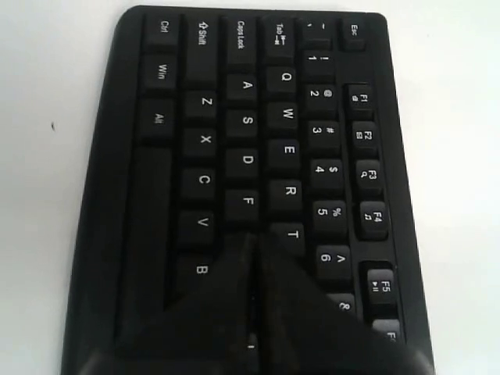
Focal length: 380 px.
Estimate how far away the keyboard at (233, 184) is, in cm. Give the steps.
True size ≈ 14.4 cm
Edge pixels: (85, 191), (406, 178)
Size in pixels = √((406 - 85)² + (191 - 178)²) = 321 px
Distance = focal length × true size / size in pixels = 380 × 14.4 / 321 = 17.0 cm
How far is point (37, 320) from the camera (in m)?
0.163
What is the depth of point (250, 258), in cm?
9.7
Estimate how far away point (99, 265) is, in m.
0.158
